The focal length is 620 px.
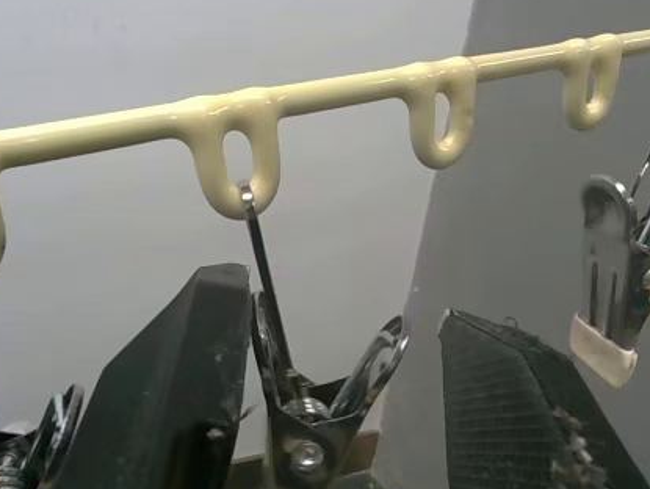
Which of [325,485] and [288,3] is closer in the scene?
[325,485]

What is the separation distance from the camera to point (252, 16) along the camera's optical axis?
665mm

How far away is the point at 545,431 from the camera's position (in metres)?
0.071

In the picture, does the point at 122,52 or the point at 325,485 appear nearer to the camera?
the point at 325,485

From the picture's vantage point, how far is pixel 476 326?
0.319 ft

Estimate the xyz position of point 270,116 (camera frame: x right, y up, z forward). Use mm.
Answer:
(-11, 25, 125)

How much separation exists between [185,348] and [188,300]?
0.012 m

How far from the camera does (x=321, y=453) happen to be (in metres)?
0.110

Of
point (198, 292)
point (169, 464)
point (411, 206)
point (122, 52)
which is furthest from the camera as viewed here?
point (411, 206)

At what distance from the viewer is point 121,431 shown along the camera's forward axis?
2.48 inches

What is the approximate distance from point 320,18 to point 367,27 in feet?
0.207

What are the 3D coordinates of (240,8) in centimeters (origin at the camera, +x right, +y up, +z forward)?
(-8.9, 24.5, 65.3)

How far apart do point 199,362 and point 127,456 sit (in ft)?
0.046

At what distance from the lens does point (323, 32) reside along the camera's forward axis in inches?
28.06

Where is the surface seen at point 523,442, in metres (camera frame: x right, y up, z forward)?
(0.024, -0.024, 0.074)

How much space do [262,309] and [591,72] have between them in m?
0.118

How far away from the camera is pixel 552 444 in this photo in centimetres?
7.0

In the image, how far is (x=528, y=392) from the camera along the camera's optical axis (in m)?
0.077

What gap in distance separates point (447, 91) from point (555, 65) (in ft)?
0.113

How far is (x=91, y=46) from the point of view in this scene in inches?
23.71

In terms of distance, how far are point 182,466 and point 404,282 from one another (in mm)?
899

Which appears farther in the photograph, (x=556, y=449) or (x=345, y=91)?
(x=345, y=91)

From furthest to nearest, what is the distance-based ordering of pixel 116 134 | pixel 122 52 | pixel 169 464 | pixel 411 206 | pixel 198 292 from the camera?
pixel 411 206 → pixel 122 52 → pixel 116 134 → pixel 198 292 → pixel 169 464
